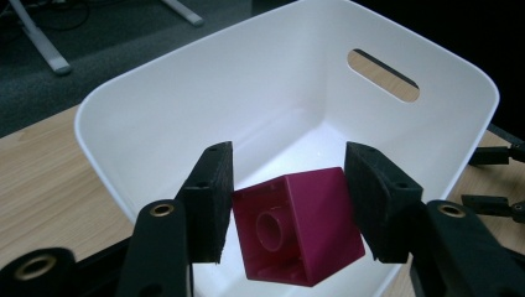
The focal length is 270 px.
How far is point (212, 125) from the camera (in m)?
0.265
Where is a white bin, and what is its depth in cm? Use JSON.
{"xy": [259, 88], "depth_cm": 28.5}
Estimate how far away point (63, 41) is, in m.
1.371
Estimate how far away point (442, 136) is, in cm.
24.0
